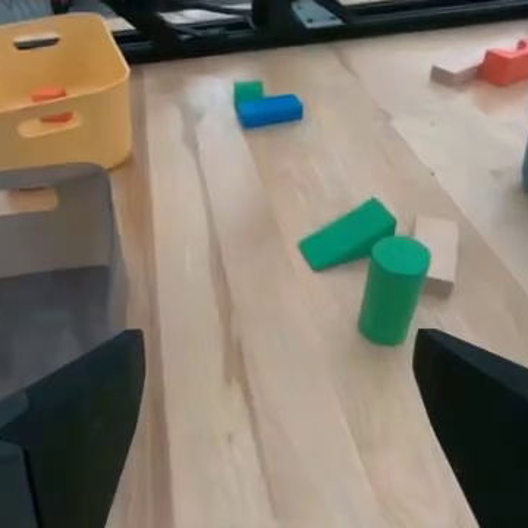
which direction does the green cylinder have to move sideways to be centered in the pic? left
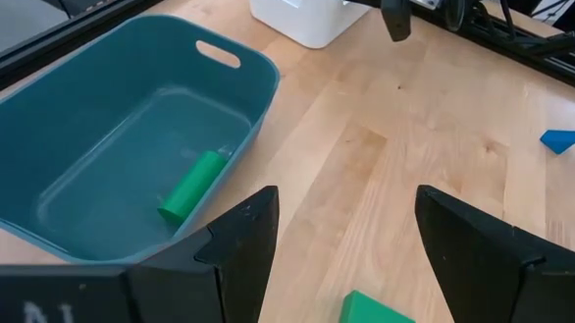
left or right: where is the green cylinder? left
